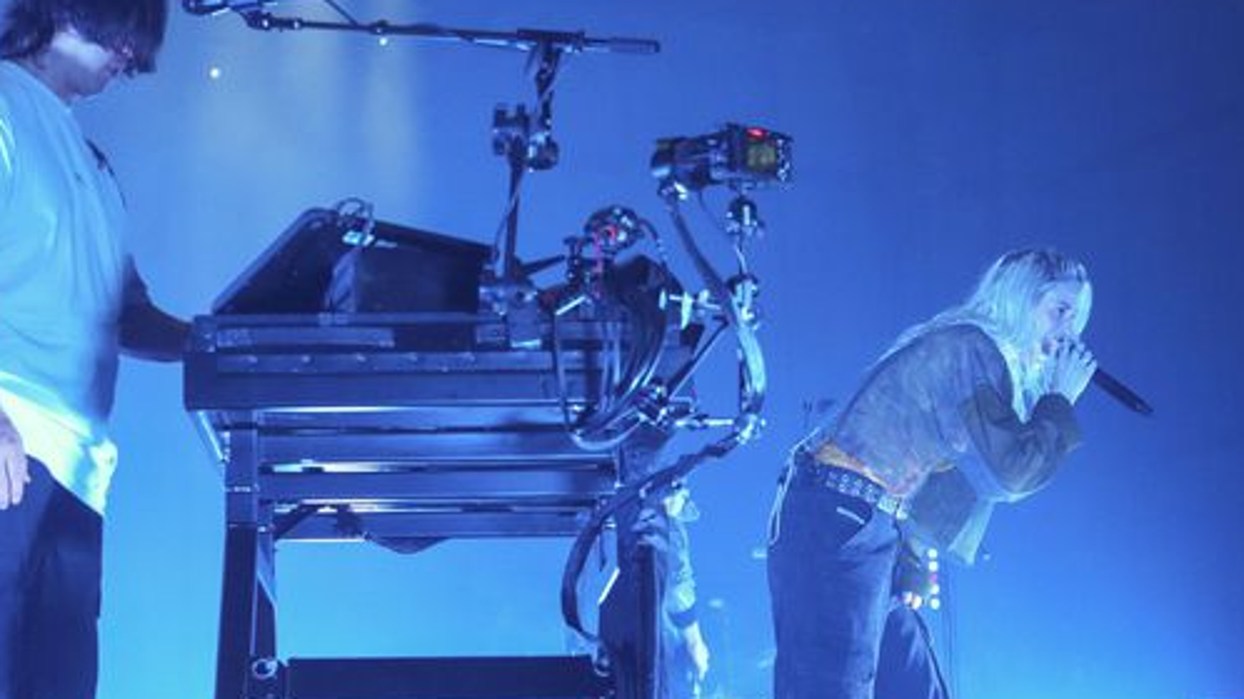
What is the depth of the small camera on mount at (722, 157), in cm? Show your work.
Edges: (650, 163), (793, 151)
Physical size: about 18.7 cm
Size in the image = sqrt((793 - 650)^2 + (163 - 151)^2) = 144 px
Focal length: about 2040 px
Depth = focal length * physical size / size in the image = 2040 * 18.7 / 144 = 264.9 cm
